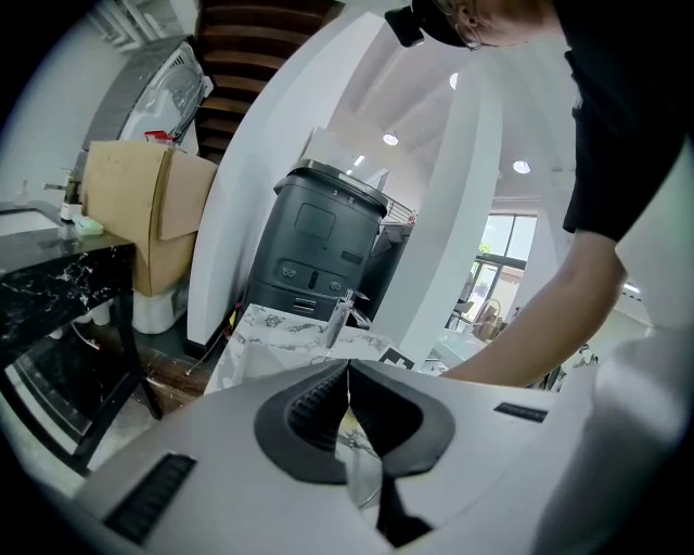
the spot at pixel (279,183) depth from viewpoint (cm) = 68
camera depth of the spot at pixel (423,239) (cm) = 65
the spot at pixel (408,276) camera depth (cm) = 68
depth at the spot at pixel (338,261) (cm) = 76
